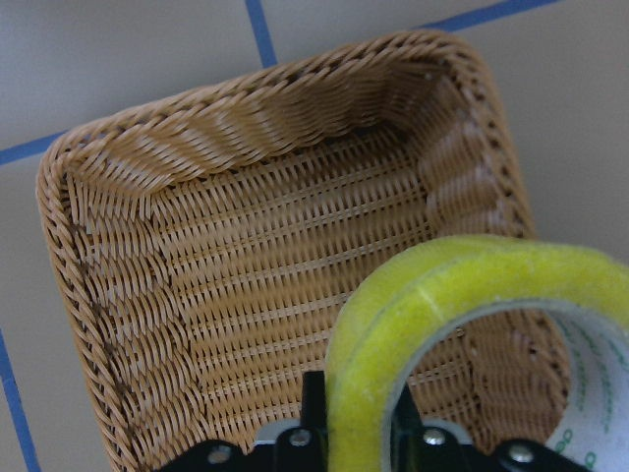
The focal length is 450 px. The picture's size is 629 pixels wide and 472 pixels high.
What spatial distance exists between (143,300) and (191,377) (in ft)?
0.20

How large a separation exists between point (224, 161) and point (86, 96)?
109 millimetres

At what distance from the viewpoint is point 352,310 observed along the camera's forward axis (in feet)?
0.47

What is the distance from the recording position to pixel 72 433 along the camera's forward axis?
325mm

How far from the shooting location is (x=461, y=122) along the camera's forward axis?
24.8cm

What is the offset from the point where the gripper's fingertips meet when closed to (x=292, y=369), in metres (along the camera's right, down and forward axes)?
(-0.029, 0.030, 0.139)

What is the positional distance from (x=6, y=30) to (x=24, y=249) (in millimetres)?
149

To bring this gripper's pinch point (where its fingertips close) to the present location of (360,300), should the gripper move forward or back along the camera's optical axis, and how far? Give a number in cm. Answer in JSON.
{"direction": "back", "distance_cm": 1.8}

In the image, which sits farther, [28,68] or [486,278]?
[28,68]

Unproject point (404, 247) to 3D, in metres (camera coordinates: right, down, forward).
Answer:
(0.055, 0.008, 0.292)

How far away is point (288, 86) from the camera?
0.23m

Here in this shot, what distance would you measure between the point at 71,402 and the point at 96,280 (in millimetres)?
121

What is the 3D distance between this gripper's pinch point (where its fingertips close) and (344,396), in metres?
0.04

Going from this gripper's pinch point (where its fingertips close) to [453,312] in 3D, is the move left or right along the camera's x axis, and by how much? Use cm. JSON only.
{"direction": "right", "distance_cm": 2.4}

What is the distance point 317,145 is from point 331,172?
0.02 metres

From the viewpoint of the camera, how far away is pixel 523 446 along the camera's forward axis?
4.15 inches

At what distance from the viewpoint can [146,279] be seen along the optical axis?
11.47 inches

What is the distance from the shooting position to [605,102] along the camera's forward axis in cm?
28.8

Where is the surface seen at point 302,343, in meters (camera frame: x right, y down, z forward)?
(-0.011, 0.071, 0.299)

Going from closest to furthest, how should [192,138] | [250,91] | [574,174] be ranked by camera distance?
[250,91]
[192,138]
[574,174]

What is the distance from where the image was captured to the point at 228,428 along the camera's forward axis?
302mm

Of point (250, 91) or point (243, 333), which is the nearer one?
point (250, 91)

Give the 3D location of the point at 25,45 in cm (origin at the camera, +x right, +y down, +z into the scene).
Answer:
(-20.0, -12.9, 30.7)

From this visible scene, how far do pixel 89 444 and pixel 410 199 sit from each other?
0.28 metres

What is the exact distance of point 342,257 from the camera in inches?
11.60

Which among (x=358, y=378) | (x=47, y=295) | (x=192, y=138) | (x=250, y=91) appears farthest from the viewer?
(x=47, y=295)

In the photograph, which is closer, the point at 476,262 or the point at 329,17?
the point at 476,262
